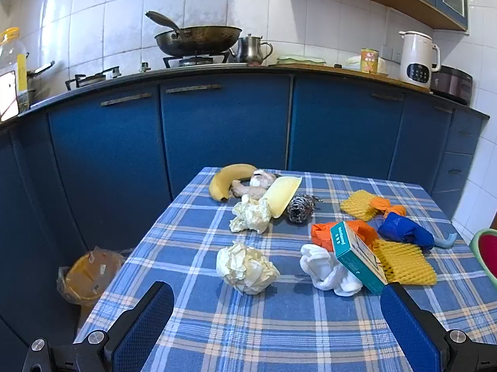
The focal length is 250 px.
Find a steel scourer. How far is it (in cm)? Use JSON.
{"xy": [299, 208], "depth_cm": 37.3}
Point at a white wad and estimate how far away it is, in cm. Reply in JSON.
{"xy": [326, 271], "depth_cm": 26.1}
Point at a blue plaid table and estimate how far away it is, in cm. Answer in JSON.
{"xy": [284, 358], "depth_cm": 20.1}
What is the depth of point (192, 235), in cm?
35.2
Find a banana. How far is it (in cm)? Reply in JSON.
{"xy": [229, 177], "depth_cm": 47.5}
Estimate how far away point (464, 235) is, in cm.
129.8
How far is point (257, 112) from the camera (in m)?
0.68
